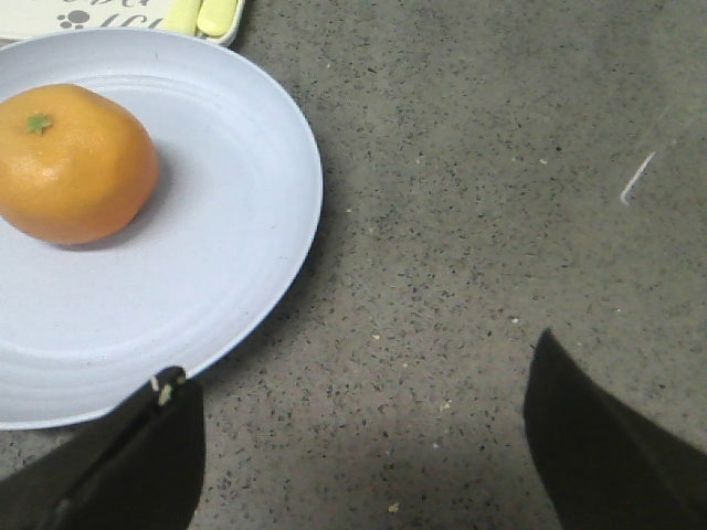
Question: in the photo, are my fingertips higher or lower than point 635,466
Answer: higher

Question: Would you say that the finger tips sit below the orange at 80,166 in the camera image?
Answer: yes

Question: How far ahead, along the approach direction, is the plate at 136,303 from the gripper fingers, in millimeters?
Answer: 135 millimeters

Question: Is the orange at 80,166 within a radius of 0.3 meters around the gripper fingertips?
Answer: yes

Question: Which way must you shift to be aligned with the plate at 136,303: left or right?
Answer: left

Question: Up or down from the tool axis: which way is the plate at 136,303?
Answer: down

